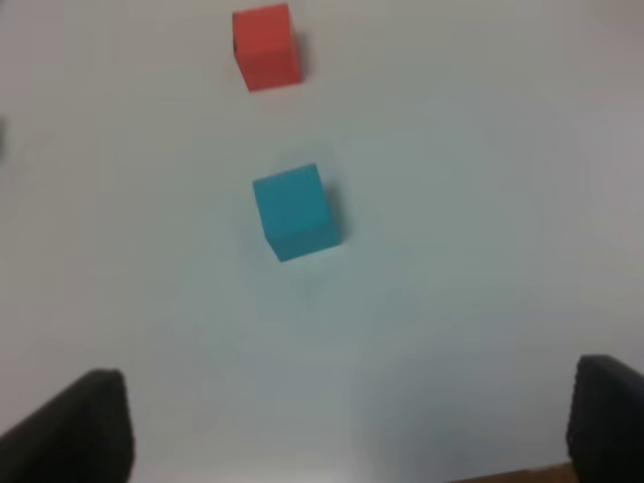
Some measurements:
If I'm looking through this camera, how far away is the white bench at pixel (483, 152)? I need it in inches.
15.3 in
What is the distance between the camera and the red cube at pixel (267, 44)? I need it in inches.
15.9 in
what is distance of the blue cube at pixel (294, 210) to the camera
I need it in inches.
13.5 in
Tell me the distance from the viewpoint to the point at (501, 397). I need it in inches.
12.8 in
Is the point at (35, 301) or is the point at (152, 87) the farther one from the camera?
the point at (152, 87)
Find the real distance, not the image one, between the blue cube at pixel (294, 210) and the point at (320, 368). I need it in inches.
3.5 in
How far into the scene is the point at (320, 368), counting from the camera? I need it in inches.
13.6 in
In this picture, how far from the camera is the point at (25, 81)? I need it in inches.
18.7 in
